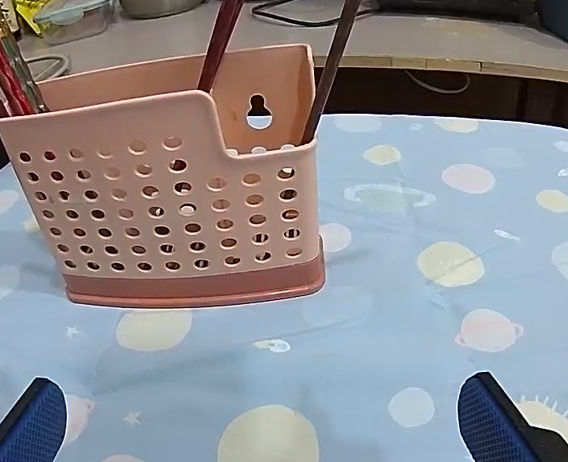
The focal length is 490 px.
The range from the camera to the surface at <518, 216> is 0.361m.
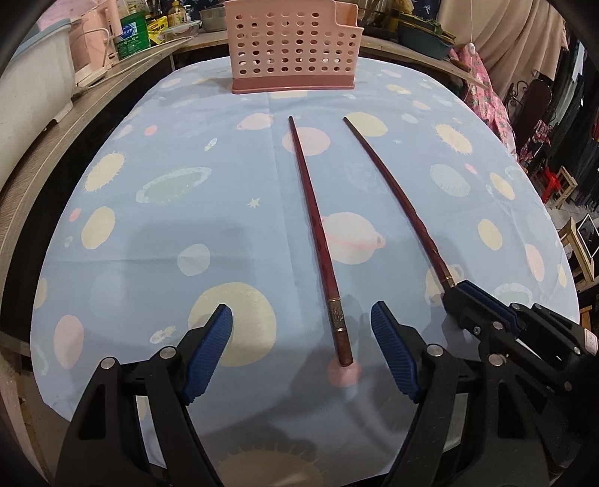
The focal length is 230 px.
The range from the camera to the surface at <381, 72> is 0.361m.
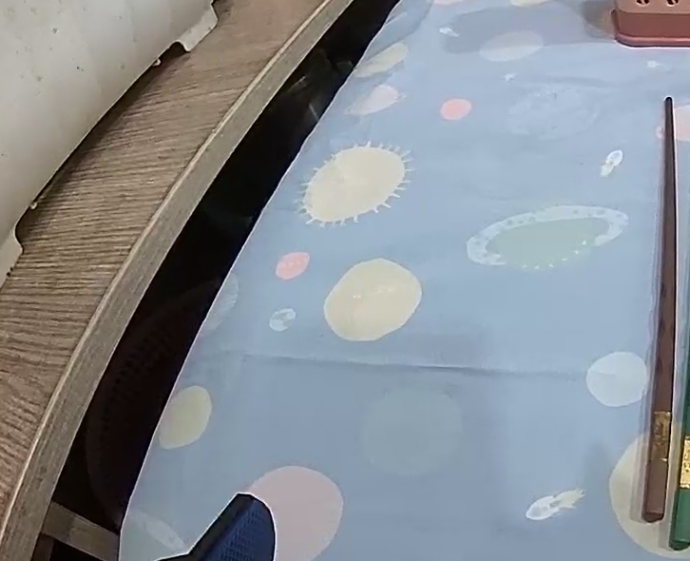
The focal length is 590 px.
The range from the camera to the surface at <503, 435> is 0.206m.
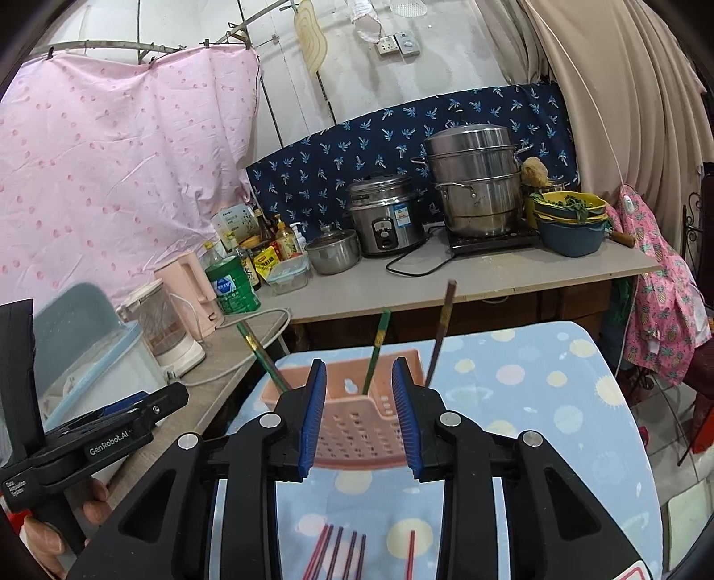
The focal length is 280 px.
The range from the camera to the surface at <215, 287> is 0.762m.
